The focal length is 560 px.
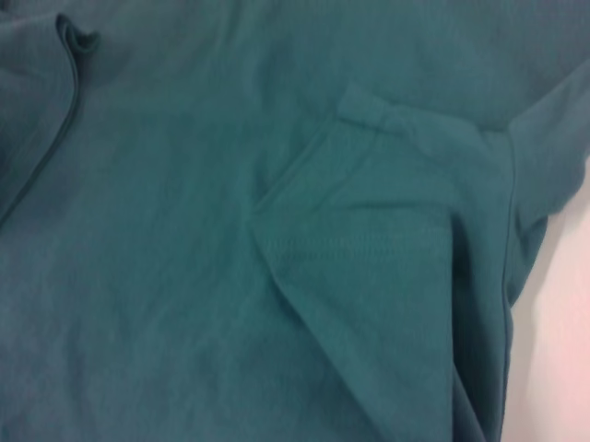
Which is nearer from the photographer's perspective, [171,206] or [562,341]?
[562,341]

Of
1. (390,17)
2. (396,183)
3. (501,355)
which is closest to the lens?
(501,355)

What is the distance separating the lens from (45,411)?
0.796 ft

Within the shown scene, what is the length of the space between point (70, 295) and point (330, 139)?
0.476 feet

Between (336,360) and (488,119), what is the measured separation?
13.8 centimetres

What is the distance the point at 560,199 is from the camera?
24.9 centimetres

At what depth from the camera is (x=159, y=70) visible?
31.7 cm

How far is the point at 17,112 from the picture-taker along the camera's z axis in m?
0.315

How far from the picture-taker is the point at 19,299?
10.48 inches

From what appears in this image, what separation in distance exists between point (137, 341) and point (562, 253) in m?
0.190

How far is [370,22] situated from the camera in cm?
31.2

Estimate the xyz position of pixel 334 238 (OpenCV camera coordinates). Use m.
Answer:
(0.015, 0.007, 0.250)

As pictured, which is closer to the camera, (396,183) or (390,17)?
(396,183)

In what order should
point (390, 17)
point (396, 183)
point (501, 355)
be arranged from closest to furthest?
point (501, 355) < point (396, 183) < point (390, 17)

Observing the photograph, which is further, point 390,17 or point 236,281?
point 390,17

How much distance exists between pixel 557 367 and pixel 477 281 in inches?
1.76

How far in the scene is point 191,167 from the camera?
286 millimetres

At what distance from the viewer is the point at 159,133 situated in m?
0.298

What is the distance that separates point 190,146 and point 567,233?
185mm

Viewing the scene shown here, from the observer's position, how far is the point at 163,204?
0.278m

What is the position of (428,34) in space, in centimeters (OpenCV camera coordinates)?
(6.9, -10.1, 30.2)

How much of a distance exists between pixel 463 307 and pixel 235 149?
5.33 inches

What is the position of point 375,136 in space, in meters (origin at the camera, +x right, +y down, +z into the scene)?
(0.037, -0.043, 0.276)
